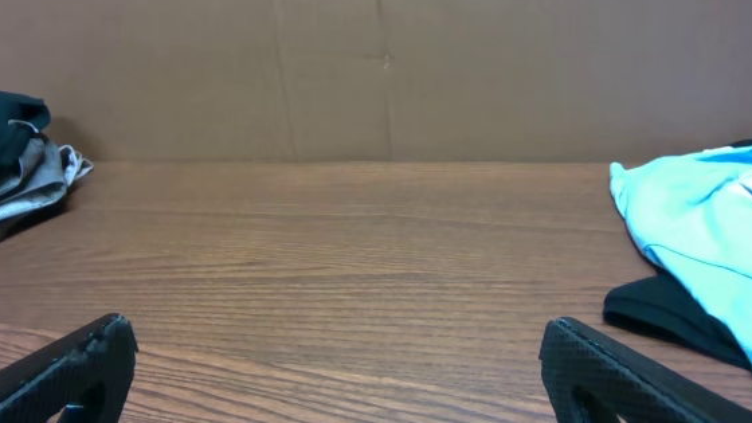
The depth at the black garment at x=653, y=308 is 0.319 m.
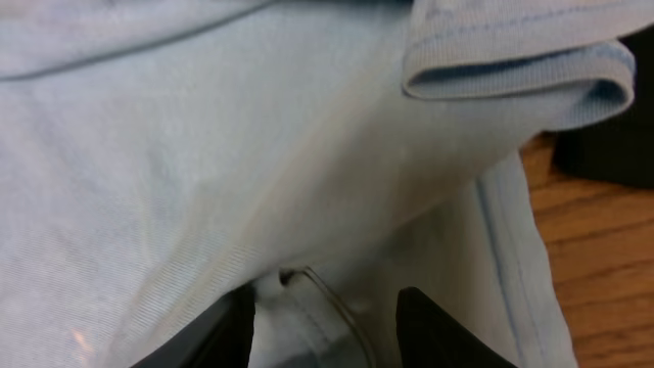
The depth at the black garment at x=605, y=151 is 0.096 m.
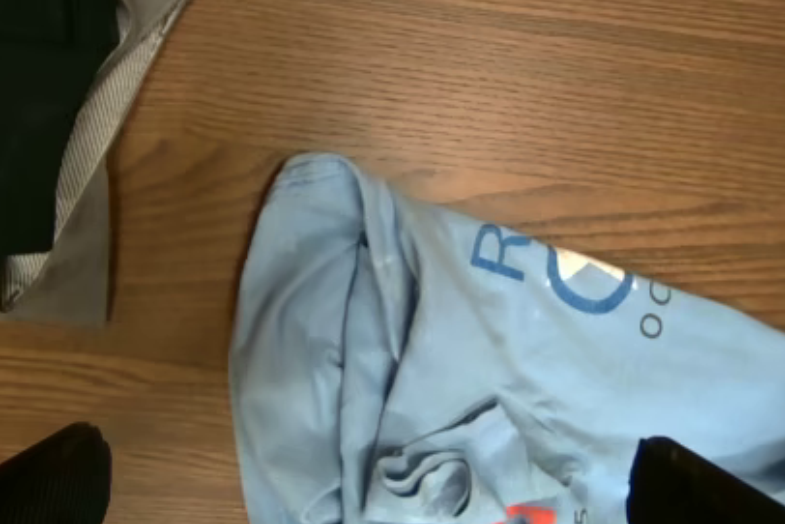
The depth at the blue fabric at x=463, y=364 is 0.335 m.
